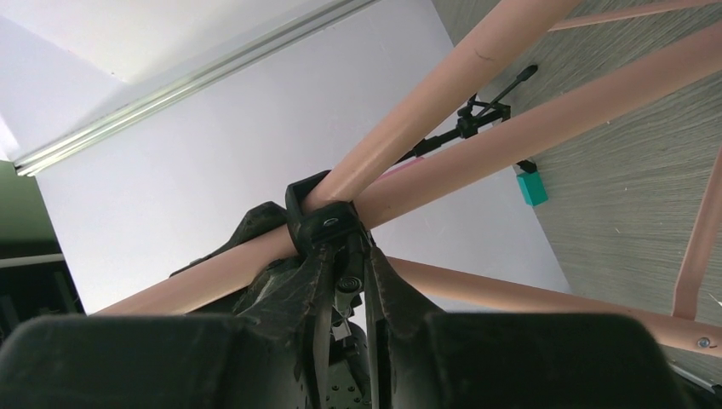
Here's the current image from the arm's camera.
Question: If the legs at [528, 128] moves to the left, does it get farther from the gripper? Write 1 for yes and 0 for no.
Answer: 0

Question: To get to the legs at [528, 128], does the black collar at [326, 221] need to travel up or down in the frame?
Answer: up

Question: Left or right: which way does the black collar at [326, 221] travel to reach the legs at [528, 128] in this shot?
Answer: right

